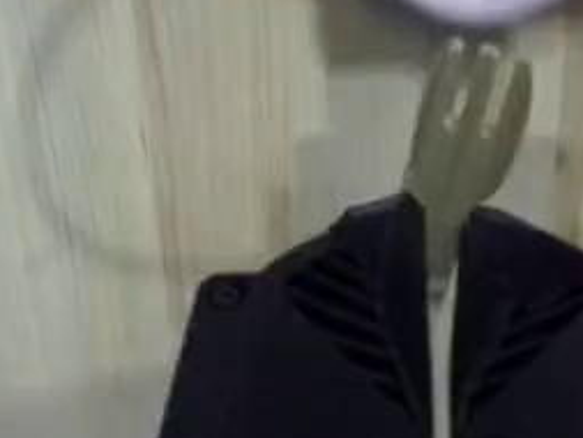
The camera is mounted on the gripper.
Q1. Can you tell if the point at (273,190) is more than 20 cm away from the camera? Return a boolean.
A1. True

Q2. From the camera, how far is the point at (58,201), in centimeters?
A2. Approximately 30.1 cm.

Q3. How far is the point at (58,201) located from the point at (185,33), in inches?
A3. They're about 2.9 in apart.

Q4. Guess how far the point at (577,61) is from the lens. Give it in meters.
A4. Somewhere near 0.267 m.

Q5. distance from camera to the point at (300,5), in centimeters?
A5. About 26.7 cm.

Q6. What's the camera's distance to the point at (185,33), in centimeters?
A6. It's about 27.4 cm away.

